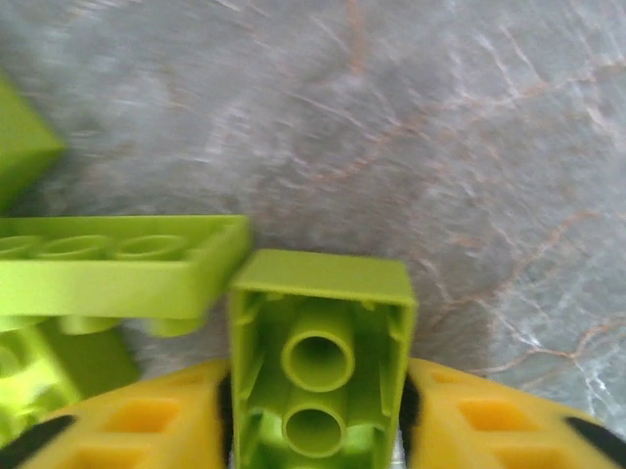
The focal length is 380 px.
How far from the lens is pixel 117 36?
0.079 meters

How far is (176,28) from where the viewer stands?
7.8 centimetres

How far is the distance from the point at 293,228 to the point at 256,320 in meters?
0.022

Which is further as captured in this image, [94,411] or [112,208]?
[112,208]

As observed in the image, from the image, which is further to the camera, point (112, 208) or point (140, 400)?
point (112, 208)

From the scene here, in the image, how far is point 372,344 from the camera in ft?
0.264

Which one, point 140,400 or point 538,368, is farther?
point 538,368

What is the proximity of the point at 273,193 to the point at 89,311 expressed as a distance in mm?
42

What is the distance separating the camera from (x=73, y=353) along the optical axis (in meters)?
0.086

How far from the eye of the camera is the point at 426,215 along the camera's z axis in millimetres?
82

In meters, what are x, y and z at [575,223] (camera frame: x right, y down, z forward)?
(0.054, -0.002, 0.079)

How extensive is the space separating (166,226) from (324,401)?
0.048 m

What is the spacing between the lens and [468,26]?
2.82 inches

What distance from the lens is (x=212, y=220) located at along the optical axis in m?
0.082

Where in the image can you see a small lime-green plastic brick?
(323, 293)

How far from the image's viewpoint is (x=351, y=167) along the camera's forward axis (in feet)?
0.267

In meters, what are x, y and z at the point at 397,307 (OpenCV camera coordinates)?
(0.015, 0.014, 0.072)

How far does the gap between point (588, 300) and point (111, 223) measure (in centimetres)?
10.5
